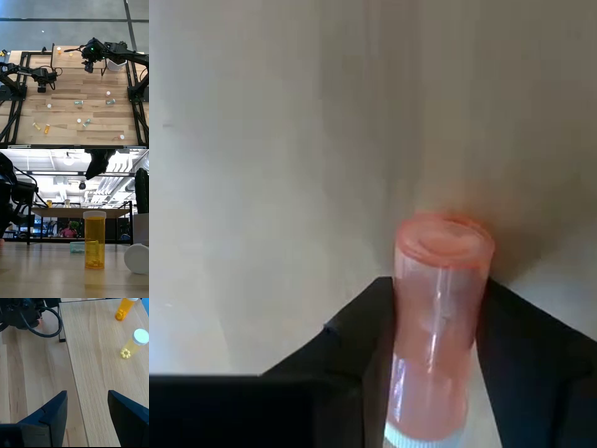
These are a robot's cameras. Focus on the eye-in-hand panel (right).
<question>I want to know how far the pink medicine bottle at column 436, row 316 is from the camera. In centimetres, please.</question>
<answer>9.0 cm.</answer>
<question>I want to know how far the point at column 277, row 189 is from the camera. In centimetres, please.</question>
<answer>10.6 cm.</answer>
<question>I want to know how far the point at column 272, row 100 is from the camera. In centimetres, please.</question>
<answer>9.5 cm.</answer>
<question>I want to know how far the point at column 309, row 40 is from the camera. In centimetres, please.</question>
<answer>8.6 cm.</answer>
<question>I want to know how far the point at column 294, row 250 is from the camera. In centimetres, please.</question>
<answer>11.3 cm.</answer>
